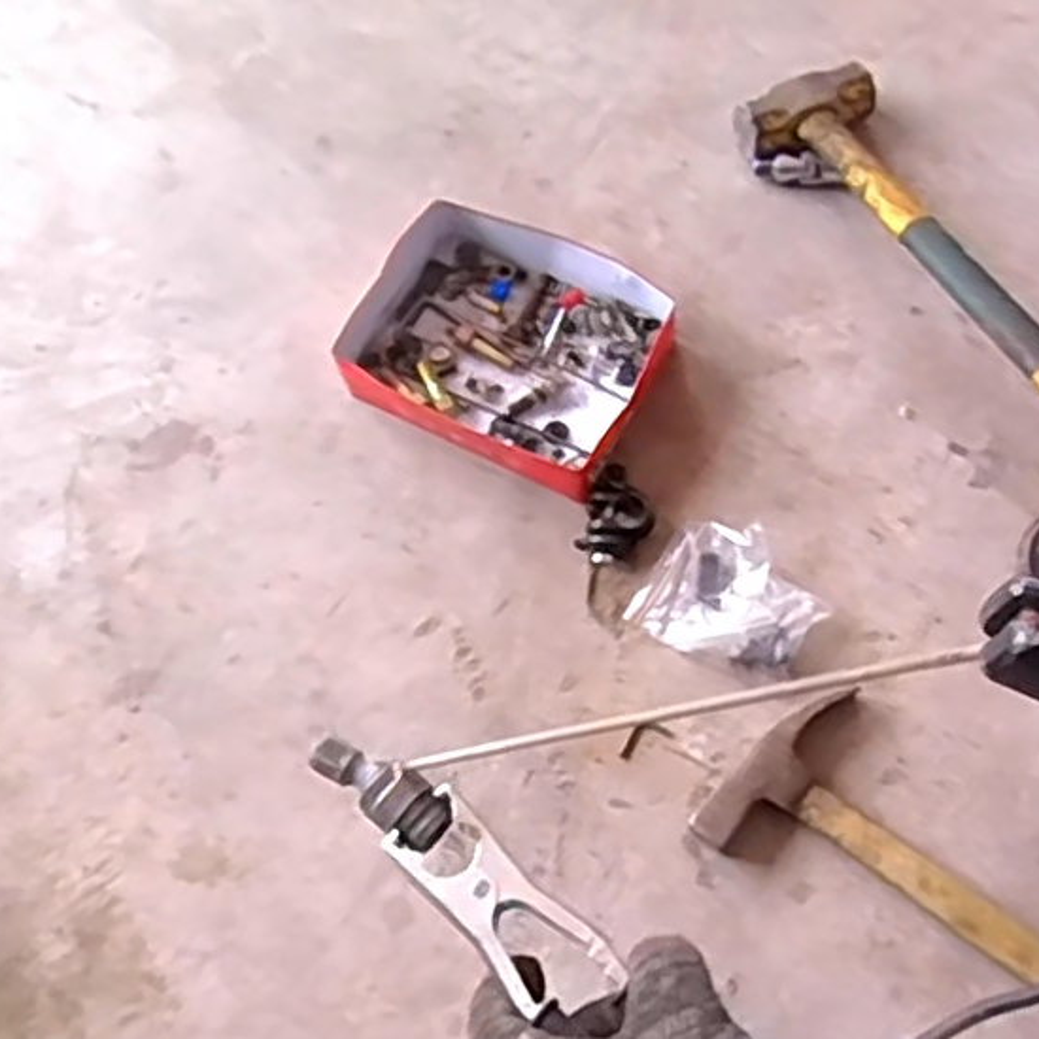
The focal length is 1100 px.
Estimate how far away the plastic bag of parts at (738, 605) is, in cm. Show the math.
Edge pixels: (666, 551), (796, 655)
Physical span: about 11.1 cm
Apparent span = sqrt((796 - 666)^2 + (655 - 551)^2) = 166 px
Distance = focal length * physical span / apparent span = 1100 * 11.1 / 166 = 73.6 cm
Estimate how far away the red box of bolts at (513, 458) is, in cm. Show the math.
Edge pixels: (376, 270), (646, 396)
Physical span: about 21.7 cm
Apparent span = sqrt((646 - 376)^2 + (396 - 270)^2) = 298 px
Distance = focal length * physical span / apparent span = 1100 * 21.7 / 298 = 80.1 cm
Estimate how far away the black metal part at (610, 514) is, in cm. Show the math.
Edge pixels: (624, 467), (582, 552)
Physical span: about 6.6 cm
Apparent span = sqrt((624 - 582)^2 + (552 - 467)^2) = 95 px
Distance = focal length * physical span / apparent span = 1100 * 6.6 / 95 = 76.4 cm
